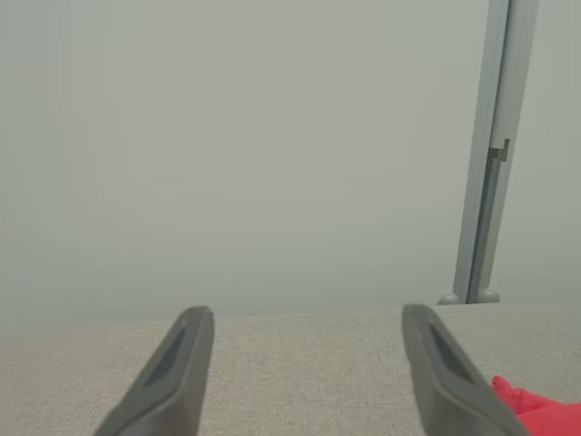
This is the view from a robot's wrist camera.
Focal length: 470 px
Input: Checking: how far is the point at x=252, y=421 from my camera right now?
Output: approx. 327 millimeters
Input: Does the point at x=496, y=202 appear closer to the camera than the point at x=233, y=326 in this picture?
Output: no
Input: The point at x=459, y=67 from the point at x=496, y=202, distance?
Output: approx. 226 millimeters
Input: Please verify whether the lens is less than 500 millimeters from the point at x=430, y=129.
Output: no
